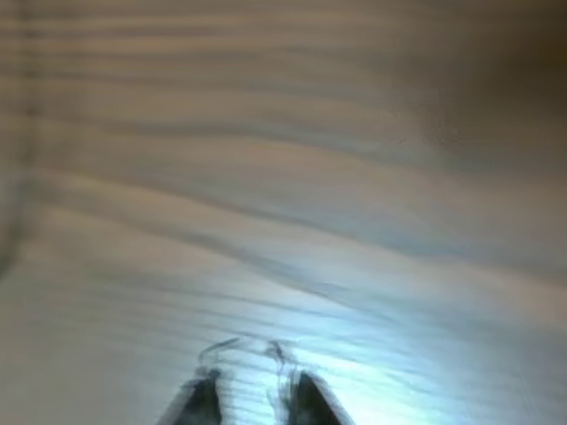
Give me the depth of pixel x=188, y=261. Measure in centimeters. 18.8 centimeters
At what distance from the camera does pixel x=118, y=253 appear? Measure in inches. 7.8 inches
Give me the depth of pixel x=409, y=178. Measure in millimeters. 160 millimeters
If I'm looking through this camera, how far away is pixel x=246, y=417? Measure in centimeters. 19.0 centimeters
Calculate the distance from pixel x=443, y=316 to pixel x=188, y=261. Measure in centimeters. 8.3 centimeters
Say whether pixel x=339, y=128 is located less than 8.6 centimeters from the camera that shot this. No
